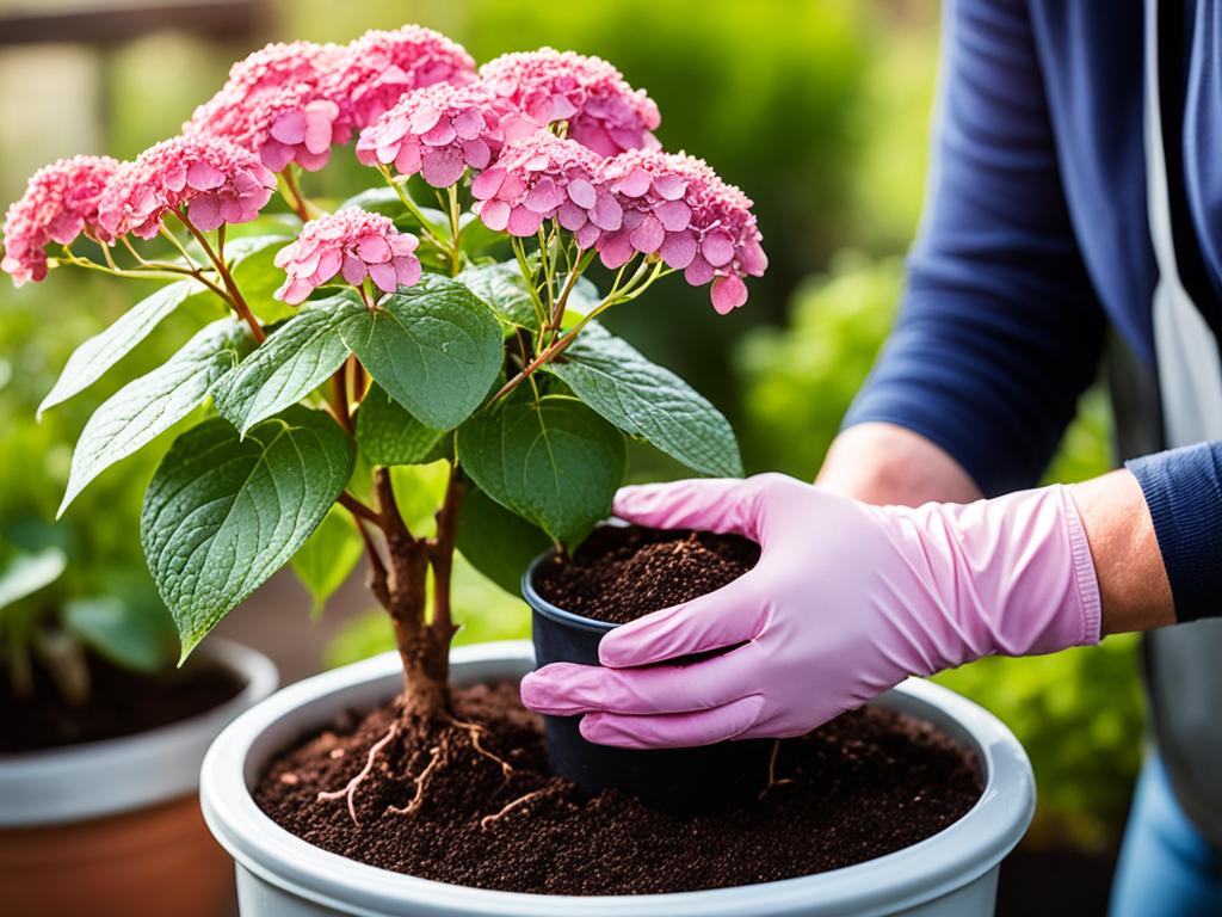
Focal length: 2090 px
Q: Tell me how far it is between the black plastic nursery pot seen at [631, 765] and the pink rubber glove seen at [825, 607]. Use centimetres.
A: 9.9 cm
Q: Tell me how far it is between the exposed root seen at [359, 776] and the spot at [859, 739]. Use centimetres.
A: 21.2 cm
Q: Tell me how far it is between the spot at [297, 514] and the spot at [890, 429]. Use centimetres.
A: 37.5 cm
